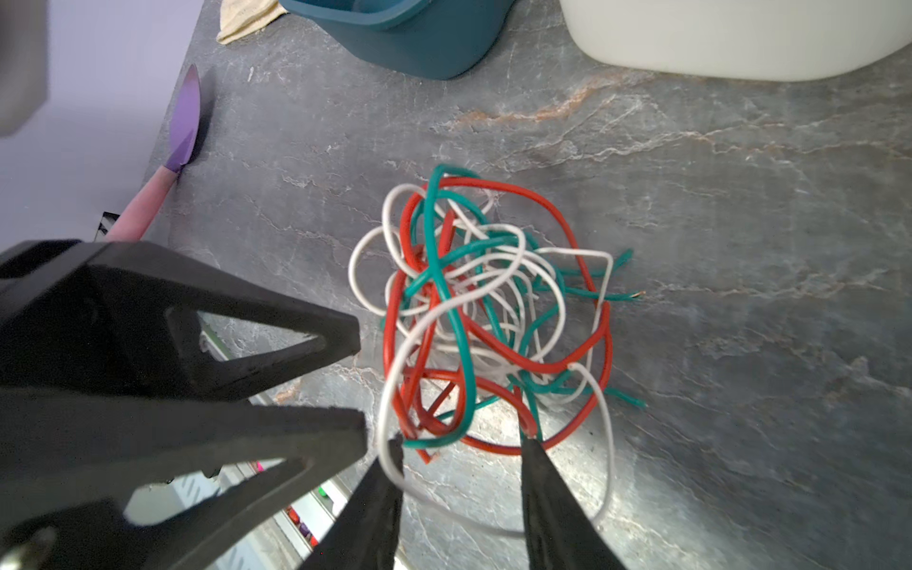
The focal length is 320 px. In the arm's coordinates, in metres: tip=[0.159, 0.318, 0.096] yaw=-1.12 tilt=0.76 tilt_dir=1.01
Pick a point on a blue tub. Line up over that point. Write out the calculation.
Blue tub: pixel (425, 38)
Going straight down, the gripper lands at: (531, 398)
Gap right in the picture: about -0.037 m
Gap up in the picture: about 0.179 m
Picture right, in the arm's axes = (cos(yaw), sin(yaw)) = (cos(-1.12), sin(-1.12)) = (0.436, -0.900)
Picture up, in the arm's axes = (-sin(yaw), cos(yaw)) = (0.900, 0.436)
Move = gap right * picture right + gap up * picture up = -0.037 * (0.436, -0.900) + 0.179 * (0.900, 0.436) = (0.145, 0.111) m
Target = tip + move = (0.159, 0.318) + (0.145, 0.111) = (0.304, 0.429) m
Length of the move = sqrt(0.145^2 + 0.111^2) = 0.183 m
Lined up before the move (within 0.02 m)? 0.183 >= 0.02, so no
